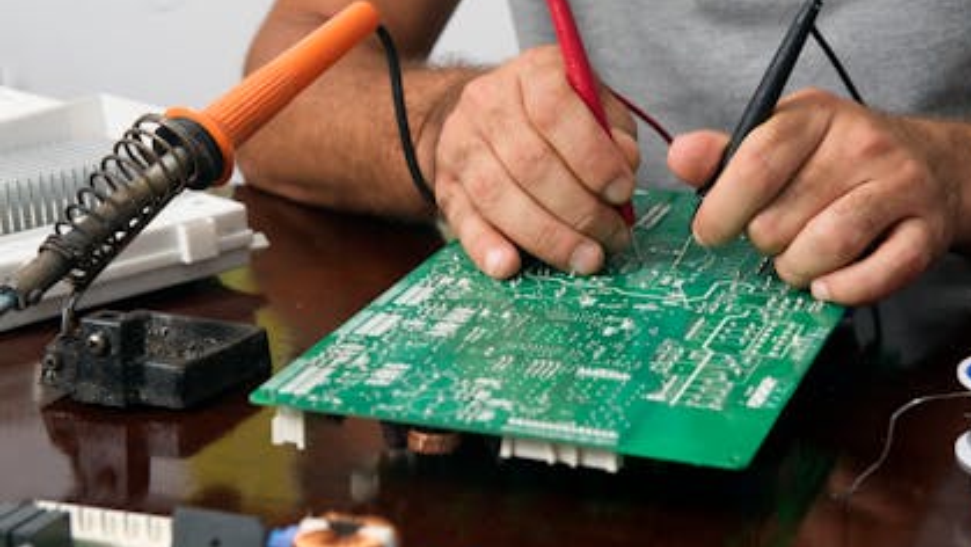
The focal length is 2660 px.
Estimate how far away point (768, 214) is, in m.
1.19
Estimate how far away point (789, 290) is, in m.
1.18
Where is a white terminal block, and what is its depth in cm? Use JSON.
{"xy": [119, 529], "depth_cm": 95.0}
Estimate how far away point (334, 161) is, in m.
1.47
